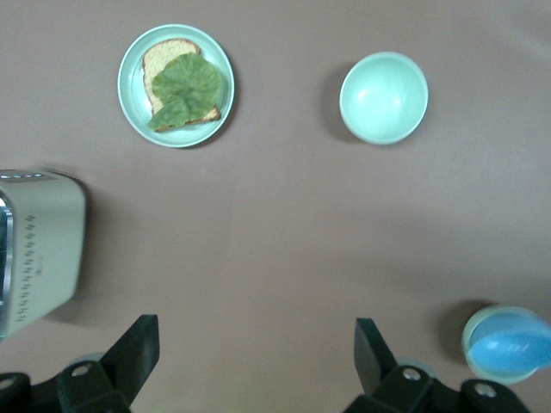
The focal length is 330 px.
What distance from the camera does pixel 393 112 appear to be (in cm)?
56.1

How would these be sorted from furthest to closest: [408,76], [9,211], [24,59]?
[24,59] → [408,76] → [9,211]

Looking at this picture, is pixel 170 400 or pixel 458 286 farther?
pixel 170 400

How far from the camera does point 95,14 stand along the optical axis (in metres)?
0.570

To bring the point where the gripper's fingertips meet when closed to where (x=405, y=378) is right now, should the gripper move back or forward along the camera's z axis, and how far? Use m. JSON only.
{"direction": "back", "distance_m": 0.062}

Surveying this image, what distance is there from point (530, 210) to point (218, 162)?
55.8cm

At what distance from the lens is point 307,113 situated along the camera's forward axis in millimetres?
577

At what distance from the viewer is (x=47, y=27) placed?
1.890 feet

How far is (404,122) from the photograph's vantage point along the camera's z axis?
542 mm

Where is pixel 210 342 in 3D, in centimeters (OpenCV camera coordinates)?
(-13.2, 25.7, 64.7)

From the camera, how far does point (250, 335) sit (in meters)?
0.641

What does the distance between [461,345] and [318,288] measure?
11.43 inches

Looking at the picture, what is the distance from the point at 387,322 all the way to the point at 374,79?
0.435 meters

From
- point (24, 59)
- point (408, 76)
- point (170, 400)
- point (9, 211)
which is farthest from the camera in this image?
point (170, 400)

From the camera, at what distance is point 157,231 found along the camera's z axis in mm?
621

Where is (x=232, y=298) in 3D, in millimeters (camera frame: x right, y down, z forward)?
(-86, 168, 632)

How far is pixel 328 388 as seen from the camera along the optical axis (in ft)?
2.128

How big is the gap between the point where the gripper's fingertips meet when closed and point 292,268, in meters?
0.457

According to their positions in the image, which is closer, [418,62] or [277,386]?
[418,62]

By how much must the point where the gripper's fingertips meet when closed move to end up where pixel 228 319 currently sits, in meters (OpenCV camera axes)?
(-0.085, 0.148, 0.474)

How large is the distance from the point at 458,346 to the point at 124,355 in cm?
67.4

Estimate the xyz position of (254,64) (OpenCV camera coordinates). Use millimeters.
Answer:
(-41, -249, 570)

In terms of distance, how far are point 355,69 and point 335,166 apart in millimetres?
160

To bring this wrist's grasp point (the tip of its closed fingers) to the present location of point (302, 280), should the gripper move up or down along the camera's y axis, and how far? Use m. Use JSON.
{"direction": "down", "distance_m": 0.069}

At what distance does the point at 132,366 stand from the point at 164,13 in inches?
23.93

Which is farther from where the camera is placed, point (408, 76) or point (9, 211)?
point (408, 76)

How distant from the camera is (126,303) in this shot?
25.38 inches
